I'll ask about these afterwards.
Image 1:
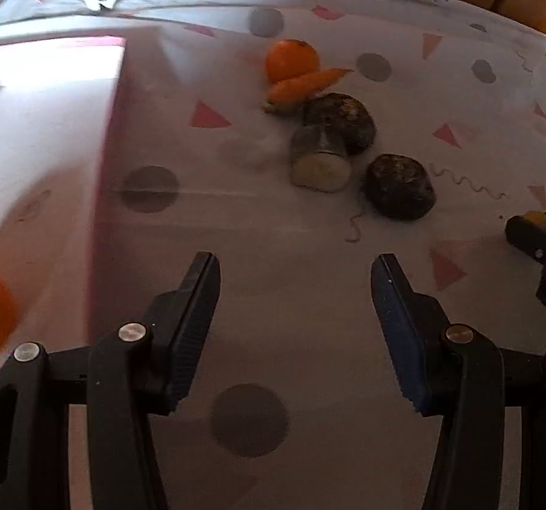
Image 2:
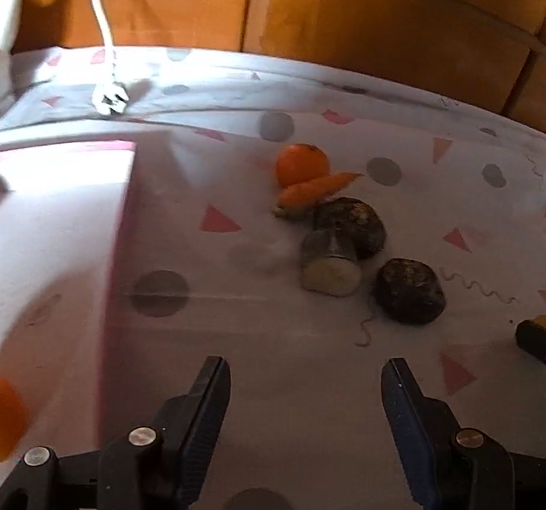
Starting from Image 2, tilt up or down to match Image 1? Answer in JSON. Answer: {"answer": "down"}
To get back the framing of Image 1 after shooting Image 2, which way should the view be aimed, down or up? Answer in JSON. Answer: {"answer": "down"}
